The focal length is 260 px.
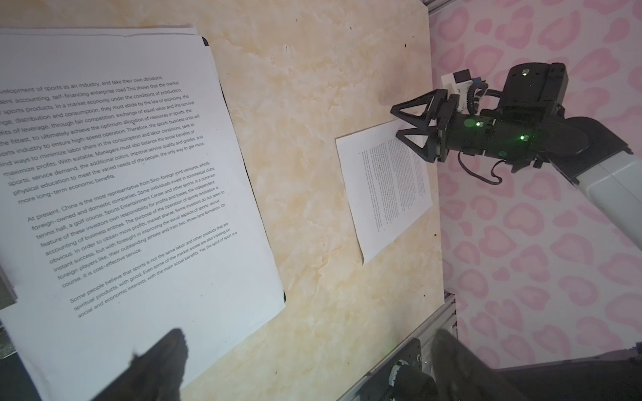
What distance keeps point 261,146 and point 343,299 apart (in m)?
0.259

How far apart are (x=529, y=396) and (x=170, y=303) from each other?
0.436 m

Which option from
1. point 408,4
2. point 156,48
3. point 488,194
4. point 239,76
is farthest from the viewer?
point 488,194

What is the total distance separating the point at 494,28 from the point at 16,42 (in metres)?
0.807

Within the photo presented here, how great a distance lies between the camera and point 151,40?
0.747ft

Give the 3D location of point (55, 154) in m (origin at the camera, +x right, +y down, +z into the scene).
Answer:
(-0.202, -0.033, 0.181)

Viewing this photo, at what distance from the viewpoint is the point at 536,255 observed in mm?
609

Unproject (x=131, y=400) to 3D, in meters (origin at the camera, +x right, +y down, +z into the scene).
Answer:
(-0.050, 0.049, 0.064)

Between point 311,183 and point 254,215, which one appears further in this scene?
point 311,183

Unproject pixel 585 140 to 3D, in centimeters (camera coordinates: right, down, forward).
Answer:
(31.2, -6.7, 32.2)

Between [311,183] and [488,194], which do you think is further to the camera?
[488,194]

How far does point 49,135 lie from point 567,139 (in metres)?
0.527

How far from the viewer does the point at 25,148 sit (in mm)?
170

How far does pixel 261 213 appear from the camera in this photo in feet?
1.022

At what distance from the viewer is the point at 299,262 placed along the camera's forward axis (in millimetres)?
352

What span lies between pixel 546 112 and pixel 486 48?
356 millimetres

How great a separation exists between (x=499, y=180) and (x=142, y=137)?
70.6cm

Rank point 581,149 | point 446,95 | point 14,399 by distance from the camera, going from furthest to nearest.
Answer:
1. point 446,95
2. point 581,149
3. point 14,399

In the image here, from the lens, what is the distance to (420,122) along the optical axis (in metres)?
0.428

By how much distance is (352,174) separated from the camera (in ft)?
1.426

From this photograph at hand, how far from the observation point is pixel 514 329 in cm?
65.2

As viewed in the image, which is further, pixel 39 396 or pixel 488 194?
pixel 488 194

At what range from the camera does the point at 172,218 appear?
23.8 centimetres
